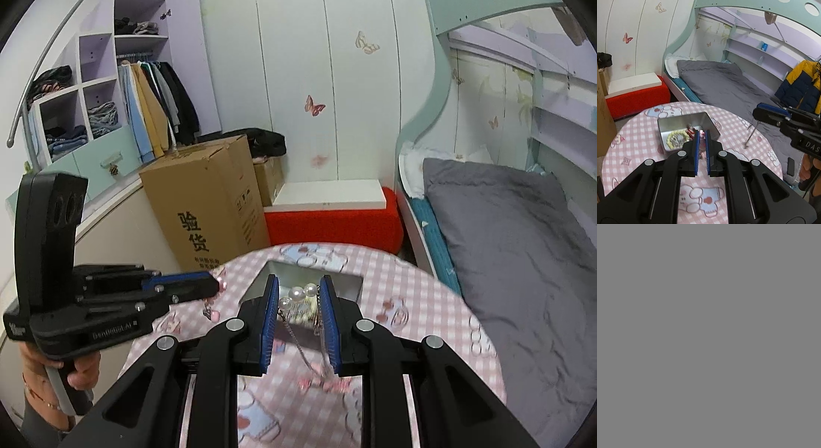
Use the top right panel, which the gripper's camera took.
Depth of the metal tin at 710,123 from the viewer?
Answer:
Looks like 30.0 cm.
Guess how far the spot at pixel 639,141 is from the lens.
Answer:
I'd estimate 24.2 cm.
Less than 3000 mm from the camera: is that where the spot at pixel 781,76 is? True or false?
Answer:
True.
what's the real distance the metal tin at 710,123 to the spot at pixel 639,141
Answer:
About 21.1 cm apart.
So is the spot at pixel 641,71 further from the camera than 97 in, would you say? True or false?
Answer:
False.
